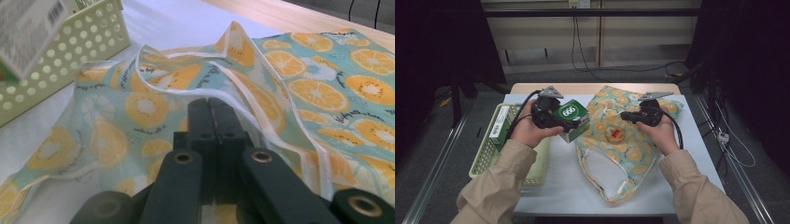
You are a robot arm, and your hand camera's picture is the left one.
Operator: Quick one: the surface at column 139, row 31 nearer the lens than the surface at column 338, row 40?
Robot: no
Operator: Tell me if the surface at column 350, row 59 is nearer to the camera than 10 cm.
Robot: no
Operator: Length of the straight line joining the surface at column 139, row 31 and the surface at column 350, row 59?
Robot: The actual distance between the surface at column 139, row 31 and the surface at column 350, row 59 is close to 29.2 cm.
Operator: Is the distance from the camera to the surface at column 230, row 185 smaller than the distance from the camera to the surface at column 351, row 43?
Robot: yes
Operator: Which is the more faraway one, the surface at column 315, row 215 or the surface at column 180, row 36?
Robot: Checking the surface at column 315, row 215 against the surface at column 180, row 36, the farther from the camera turns out to be the surface at column 180, row 36.
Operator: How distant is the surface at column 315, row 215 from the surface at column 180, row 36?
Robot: The distance of the surface at column 180, row 36 from the surface at column 315, row 215 is about 33.8 cm.
